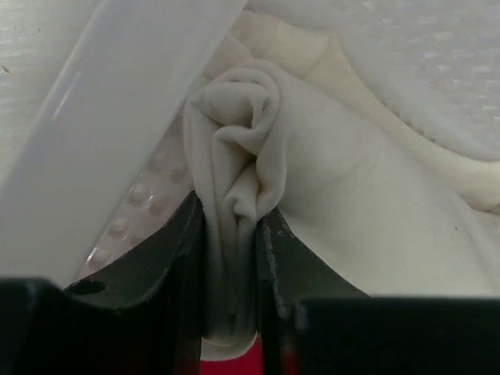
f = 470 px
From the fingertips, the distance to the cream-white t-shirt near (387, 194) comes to 60 millimeters.
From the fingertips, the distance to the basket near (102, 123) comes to 60 millimeters.
